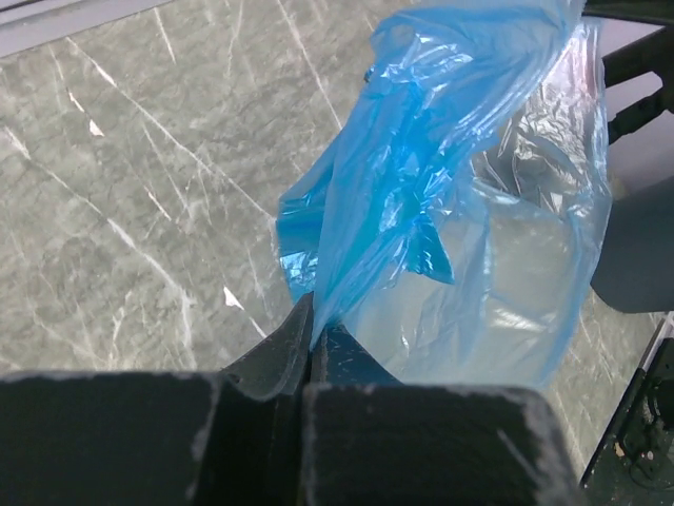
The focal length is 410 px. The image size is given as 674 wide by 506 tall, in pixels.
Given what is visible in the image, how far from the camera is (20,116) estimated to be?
348 millimetres

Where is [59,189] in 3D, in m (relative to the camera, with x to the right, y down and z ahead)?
(-0.234, -0.056, 0.345)

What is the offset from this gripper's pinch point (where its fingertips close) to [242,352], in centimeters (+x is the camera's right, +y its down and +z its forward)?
(-7.7, 6.9, 22.0)

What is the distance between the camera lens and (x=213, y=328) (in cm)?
36.5

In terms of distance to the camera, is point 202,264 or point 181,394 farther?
point 202,264

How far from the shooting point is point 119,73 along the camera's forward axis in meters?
0.390

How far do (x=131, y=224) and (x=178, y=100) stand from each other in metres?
0.136

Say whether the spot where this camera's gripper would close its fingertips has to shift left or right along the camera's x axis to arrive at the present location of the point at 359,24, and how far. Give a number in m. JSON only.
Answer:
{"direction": "right", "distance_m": 0.037}

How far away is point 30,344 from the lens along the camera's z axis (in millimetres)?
311

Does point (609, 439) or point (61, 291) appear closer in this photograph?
point (61, 291)

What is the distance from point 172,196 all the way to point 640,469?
636 mm

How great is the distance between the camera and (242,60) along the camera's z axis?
0.446 m

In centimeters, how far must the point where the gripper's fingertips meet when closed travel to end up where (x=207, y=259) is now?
25.5

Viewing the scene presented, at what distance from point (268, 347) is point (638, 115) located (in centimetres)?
46.6

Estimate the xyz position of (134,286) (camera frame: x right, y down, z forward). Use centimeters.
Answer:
(-17.1, 2.6, 34.9)

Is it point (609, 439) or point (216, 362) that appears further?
point (609, 439)

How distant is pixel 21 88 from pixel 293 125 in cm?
24.6

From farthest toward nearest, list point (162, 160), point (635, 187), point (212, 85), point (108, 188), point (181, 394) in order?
point (635, 187) → point (212, 85) → point (162, 160) → point (108, 188) → point (181, 394)

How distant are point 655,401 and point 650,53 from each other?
0.433 meters

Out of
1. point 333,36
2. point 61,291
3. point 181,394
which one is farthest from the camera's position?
point 333,36

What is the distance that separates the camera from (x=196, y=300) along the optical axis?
0.365 meters

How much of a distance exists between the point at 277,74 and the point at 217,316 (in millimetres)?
275

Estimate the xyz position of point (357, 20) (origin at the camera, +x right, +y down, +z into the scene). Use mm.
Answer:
(28, -302, 527)

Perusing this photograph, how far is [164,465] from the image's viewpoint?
0.030 meters

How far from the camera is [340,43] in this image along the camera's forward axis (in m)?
0.506

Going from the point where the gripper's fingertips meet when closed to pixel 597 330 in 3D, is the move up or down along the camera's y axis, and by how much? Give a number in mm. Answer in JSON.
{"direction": "down", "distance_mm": 84}

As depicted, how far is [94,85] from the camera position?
14.89 inches
